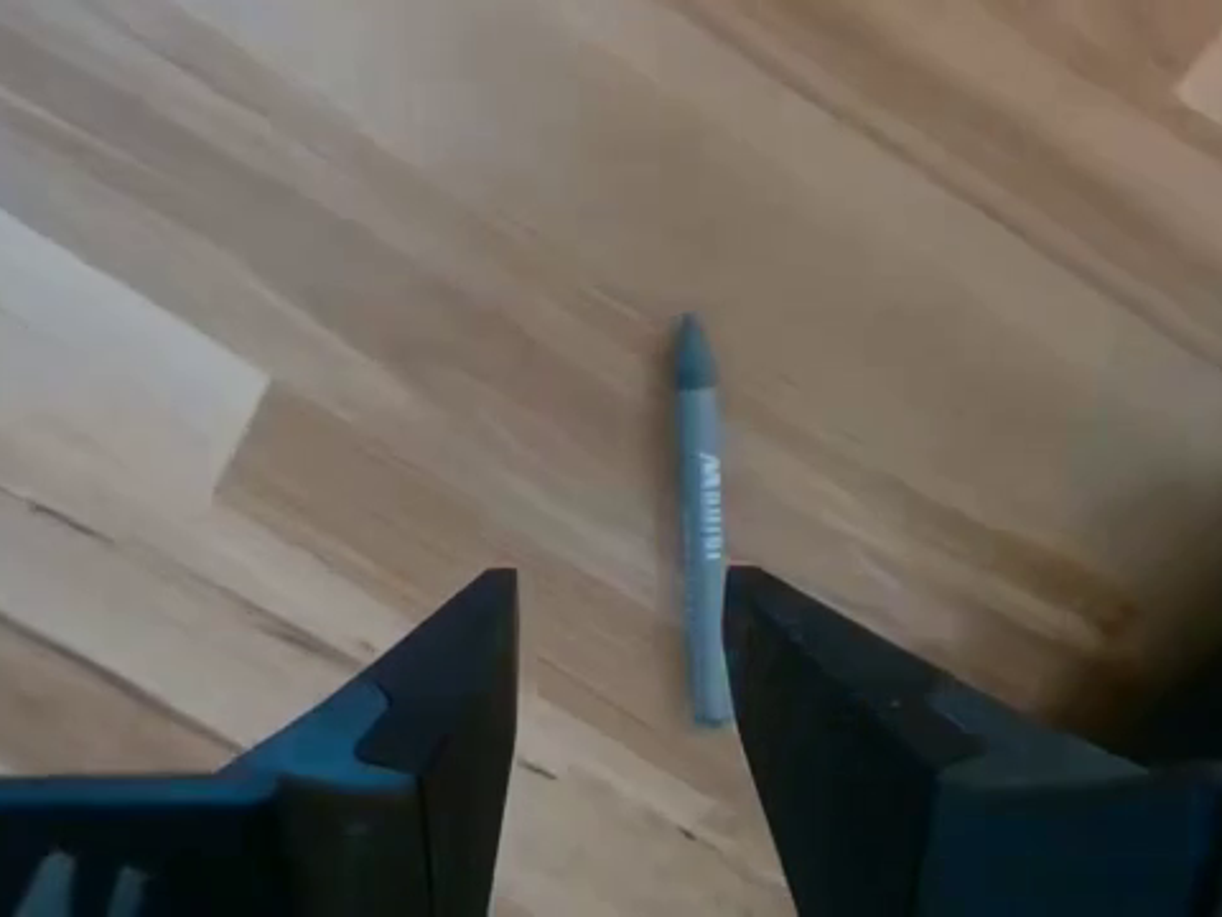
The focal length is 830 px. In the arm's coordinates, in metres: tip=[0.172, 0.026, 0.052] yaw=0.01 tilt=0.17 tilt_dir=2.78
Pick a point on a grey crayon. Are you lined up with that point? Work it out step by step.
Grey crayon: pixel (693, 355)
Going straight down, the gripper lands at: (653, 461)
Offset right in the image ~ 0.007 m
Offset up in the image ~ 0.022 m
Image right, in the arm's axes = (cos(yaw), sin(yaw)) = (cos(0.01), sin(0.01)) = (1.000, 0.010)
Image up, in the arm's axes = (-sin(yaw), cos(yaw)) = (-0.010, 1.000)
Move = offset right * image right + offset up * image up = 0.007 * (1.000, 0.010) + 0.022 * (-0.010, 1.000) = (0.007, 0.022) m
New position = tip + move = (0.172, 0.026) + (0.007, 0.022) = (0.179, 0.048) m
Length of the move = sqrt(0.007**2 + 0.022**2) = 0.023 m
Lined up (within 0.02 m)? 0.023 >= 0.02, so no
